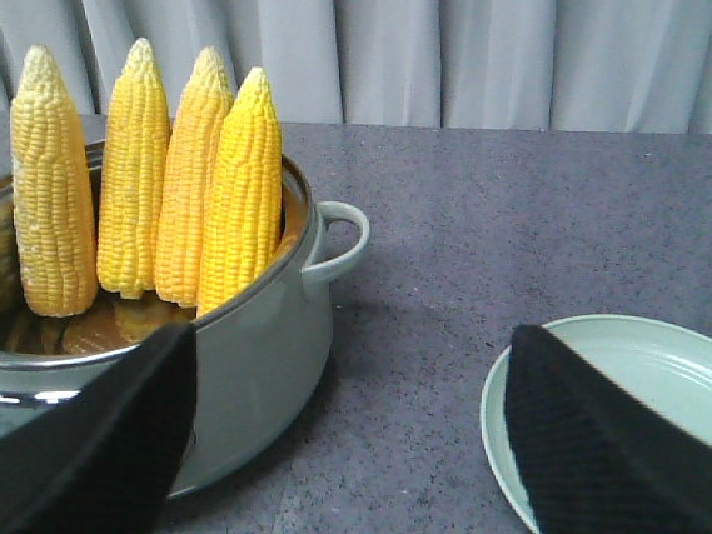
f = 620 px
Compare the pot at pixel [263, 343] and the corn at pixel [138, 121]: which one is farther from the gripper's fingertips?
(A) the corn
(B) the pot
A

If the robot picked up the corn at pixel [138, 121], which way would it have to carry it in the image to reach the light green plate at pixel [683, 374], down or up?
(A) down
(B) up
A

Pick right or left: which side of the gripper is the light green plate at pixel [683, 374] on in the image?
(A) left
(B) right
B

